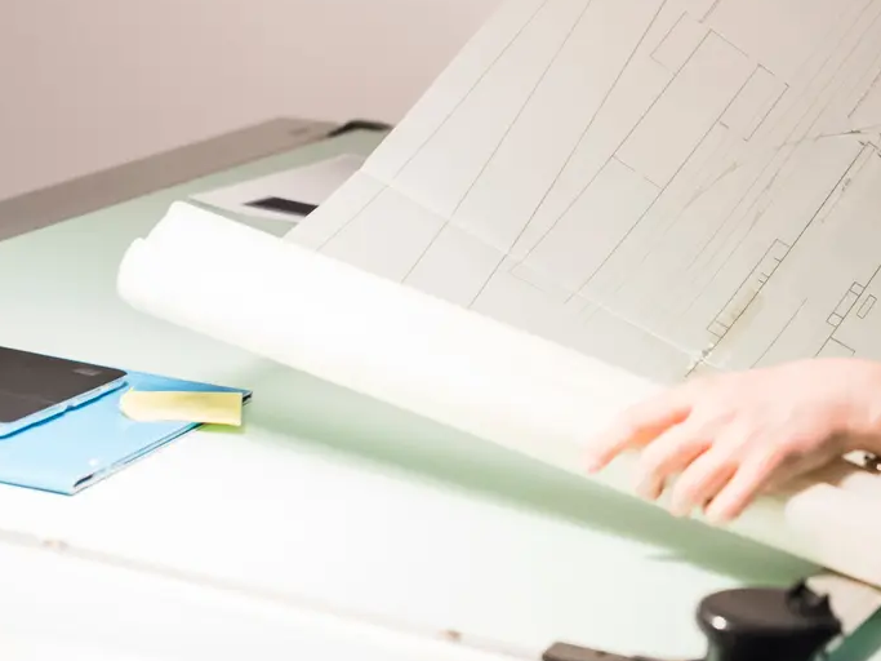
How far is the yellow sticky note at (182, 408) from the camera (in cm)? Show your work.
Opposite edges: (120, 407), (242, 409)
True size ≈ 7.8 cm
Apparent size = √((242 - 120)² + (409 - 407)²) = 122 px
Focal length ≈ 2070 px
Distance = focal length · true size / apparent size = 2070 · 7.8 / 122 = 132.3 cm
